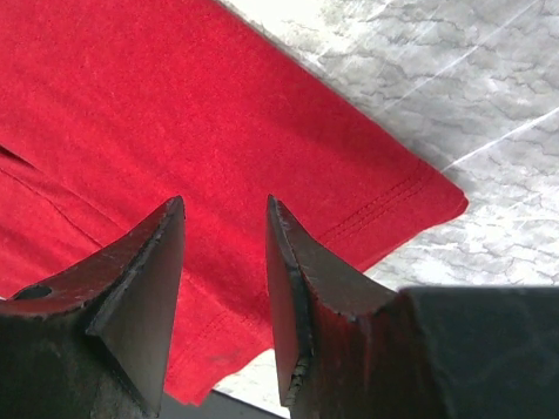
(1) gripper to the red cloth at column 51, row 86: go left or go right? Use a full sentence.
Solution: Compared with the jaws, the red cloth at column 51, row 86 is off to the left.
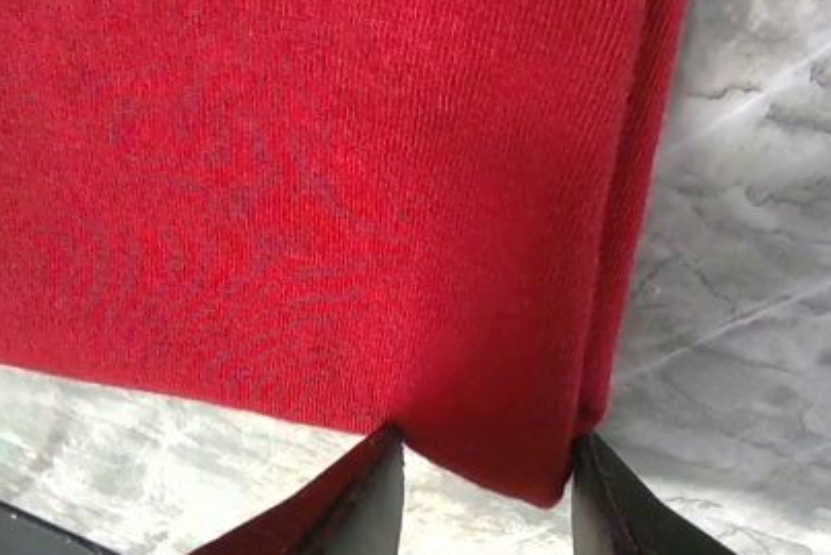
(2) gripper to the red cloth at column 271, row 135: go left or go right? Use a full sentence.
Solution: Compared with the jaws, the red cloth at column 271, row 135 is off to the left.
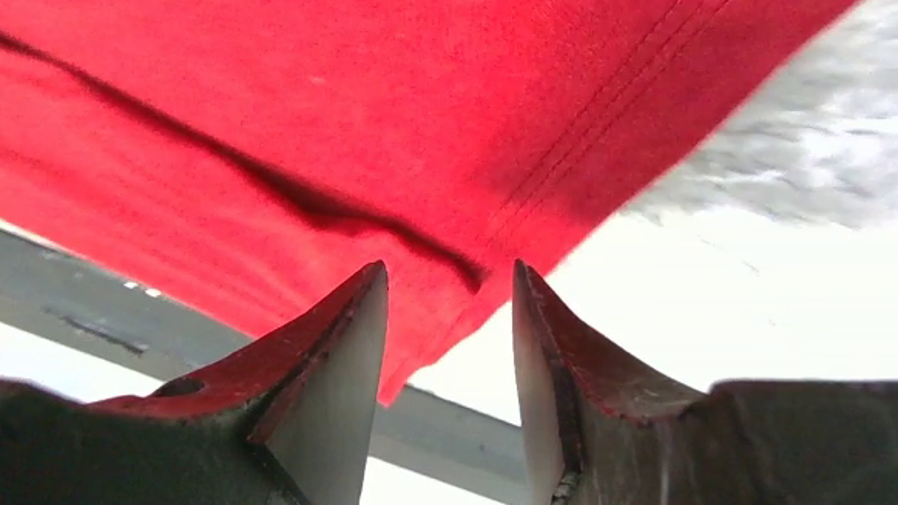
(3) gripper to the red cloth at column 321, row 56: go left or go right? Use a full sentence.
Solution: Compared with the jaws, the red cloth at column 321, row 56 is off to the left.
